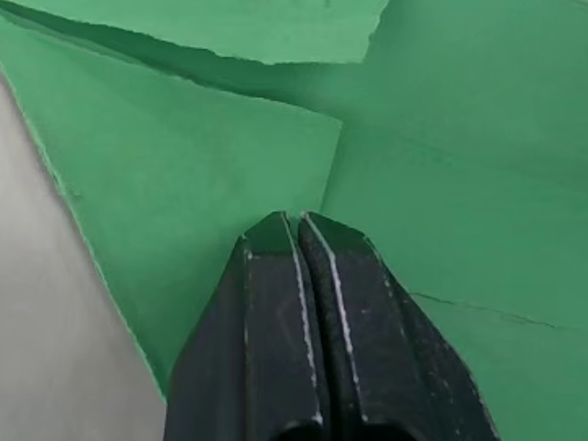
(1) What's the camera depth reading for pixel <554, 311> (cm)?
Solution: 10.9
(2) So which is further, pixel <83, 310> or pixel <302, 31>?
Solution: pixel <302, 31>
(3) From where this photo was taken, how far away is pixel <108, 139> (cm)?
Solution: 10.1
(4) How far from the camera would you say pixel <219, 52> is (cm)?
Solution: 11.2
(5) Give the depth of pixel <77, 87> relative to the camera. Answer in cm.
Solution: 10.5
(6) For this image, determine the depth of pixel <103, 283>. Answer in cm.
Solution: 9.4
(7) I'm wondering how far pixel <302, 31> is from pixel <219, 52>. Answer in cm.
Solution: 1.7
